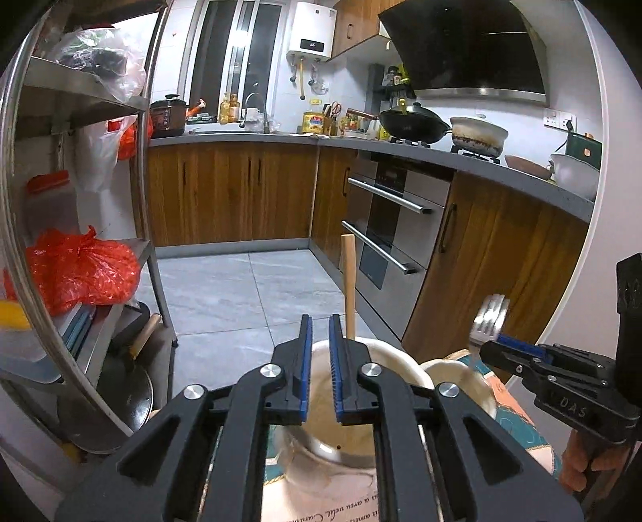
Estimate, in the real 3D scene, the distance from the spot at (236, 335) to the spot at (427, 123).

1259 millimetres

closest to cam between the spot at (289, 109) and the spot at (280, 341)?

the spot at (280, 341)

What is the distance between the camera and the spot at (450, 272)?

641 millimetres

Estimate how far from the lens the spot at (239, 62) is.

1474 millimetres

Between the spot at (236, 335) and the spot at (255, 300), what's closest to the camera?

the spot at (236, 335)

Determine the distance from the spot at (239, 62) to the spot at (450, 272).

2156 millimetres

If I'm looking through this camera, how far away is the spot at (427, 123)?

907 millimetres

